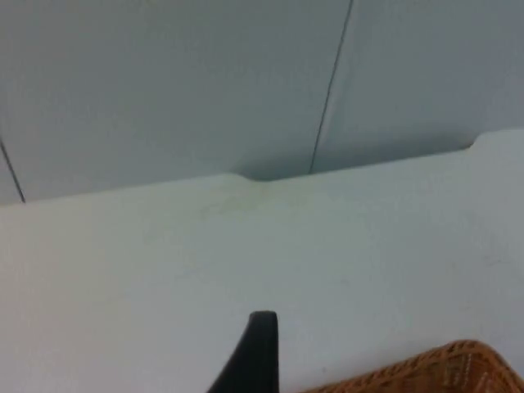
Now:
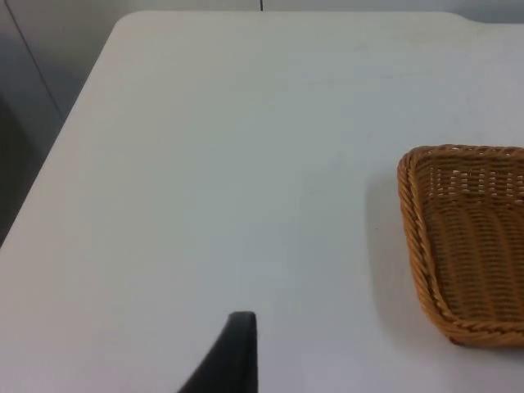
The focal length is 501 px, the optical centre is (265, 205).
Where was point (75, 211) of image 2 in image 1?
out of view
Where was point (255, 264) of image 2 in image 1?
out of view
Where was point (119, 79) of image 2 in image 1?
out of view
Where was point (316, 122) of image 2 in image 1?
[120, 357]
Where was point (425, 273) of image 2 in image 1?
out of view
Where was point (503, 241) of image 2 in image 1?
out of view
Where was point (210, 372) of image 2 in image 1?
on the gripper
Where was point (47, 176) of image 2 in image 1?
out of view
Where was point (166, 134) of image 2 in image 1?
out of view
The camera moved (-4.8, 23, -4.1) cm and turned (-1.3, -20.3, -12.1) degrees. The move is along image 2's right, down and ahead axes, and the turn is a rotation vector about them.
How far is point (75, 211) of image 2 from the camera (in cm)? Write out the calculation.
Same point in image 1: out of view, so can't triangulate
Estimated depth: about 51.8 cm
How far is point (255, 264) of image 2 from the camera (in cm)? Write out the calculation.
Same point in image 1: out of view, so can't triangulate
Estimated depth: about 46.9 cm
